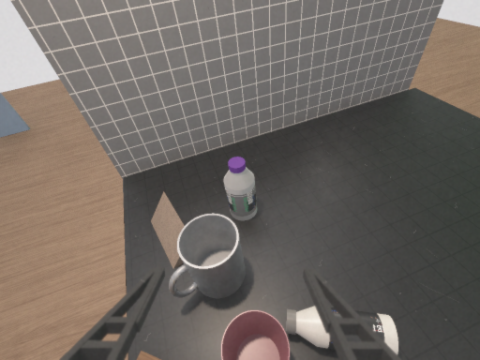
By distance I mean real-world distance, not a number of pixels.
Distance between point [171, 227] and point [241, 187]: 157 mm
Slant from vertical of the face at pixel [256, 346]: 90°
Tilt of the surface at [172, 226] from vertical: 40°
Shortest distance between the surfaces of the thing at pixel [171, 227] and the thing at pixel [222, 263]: 12 mm
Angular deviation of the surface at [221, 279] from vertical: 0°
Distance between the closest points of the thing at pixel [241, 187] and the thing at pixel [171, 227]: 97 mm
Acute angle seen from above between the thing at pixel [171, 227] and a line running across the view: 57°
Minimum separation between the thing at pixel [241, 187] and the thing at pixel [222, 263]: 67 mm
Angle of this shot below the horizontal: 45°
